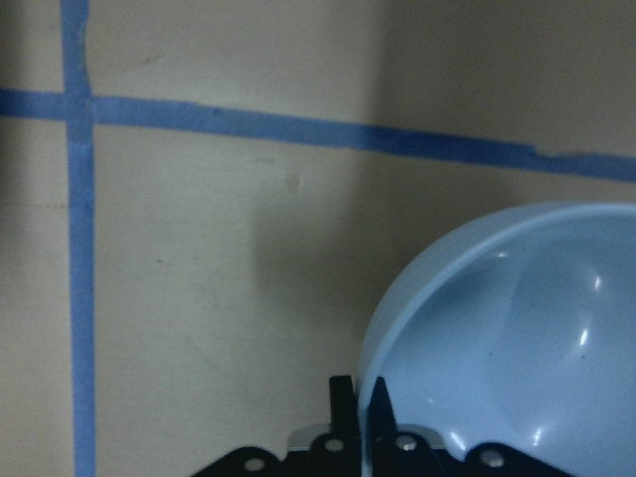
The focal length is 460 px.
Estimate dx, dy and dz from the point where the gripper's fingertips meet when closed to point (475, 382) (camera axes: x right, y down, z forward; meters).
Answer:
(0.052, 0.002, 0.032)

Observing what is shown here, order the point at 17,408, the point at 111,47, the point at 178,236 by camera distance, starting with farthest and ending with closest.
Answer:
the point at 17,408
the point at 178,236
the point at 111,47

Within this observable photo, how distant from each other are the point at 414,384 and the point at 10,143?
18.6 centimetres

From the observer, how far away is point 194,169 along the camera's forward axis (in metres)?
0.185

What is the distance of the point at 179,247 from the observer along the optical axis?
0.640ft

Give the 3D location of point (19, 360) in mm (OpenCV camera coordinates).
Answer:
(-136, 54, 207)

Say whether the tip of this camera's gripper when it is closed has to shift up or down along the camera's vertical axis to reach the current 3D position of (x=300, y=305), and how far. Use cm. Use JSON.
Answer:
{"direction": "up", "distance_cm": 2.8}

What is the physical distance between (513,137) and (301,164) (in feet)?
0.284

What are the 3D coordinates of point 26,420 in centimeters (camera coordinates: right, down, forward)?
(-13.9, 8.6, 21.7)

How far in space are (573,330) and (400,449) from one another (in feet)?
0.365

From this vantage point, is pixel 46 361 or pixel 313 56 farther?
pixel 46 361

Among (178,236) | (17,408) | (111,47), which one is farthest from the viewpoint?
(17,408)

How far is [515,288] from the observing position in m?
0.185

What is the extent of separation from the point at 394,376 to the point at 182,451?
118 millimetres

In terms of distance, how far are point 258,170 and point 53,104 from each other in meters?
0.081

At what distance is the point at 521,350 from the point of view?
191 mm

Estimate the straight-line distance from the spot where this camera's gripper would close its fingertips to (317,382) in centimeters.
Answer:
6.0

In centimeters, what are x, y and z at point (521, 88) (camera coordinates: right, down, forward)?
(7.9, -6.0, 18.1)

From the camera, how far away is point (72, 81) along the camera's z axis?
0.173m

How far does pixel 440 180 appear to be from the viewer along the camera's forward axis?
0.627 feet

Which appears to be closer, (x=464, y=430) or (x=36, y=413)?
(x=464, y=430)

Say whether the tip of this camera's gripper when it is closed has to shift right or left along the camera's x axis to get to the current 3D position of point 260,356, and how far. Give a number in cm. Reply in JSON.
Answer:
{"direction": "left", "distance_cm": 4.0}

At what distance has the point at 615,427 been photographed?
17.5cm

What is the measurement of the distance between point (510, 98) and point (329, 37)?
0.075 meters

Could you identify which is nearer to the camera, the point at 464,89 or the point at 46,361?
the point at 464,89

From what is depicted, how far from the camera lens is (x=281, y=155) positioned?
185mm

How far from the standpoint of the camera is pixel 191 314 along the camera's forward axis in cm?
20.5
